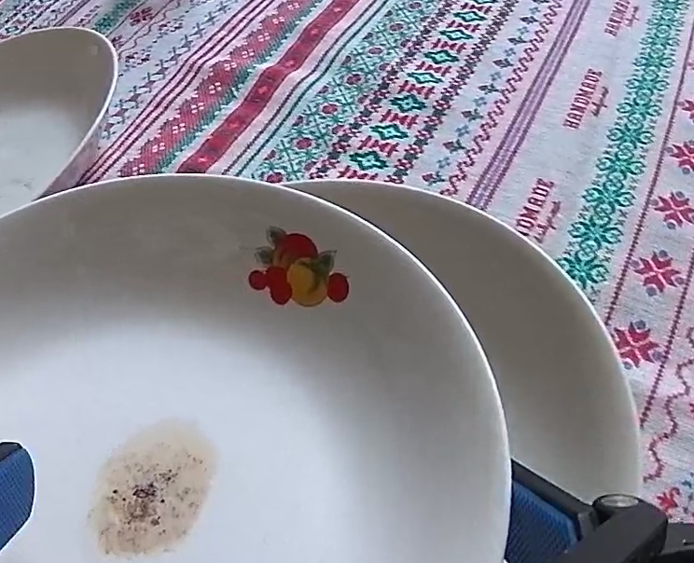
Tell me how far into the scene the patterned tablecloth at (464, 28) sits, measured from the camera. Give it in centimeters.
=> ~30.8 cm
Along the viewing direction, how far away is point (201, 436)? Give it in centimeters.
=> ~16.3 cm
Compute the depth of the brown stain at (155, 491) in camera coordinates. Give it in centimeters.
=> ~15.6 cm
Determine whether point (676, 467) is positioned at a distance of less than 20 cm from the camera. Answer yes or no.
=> yes
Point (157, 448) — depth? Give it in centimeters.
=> ~16.2 cm
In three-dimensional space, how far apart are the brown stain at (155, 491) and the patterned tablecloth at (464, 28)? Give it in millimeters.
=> ~249 mm
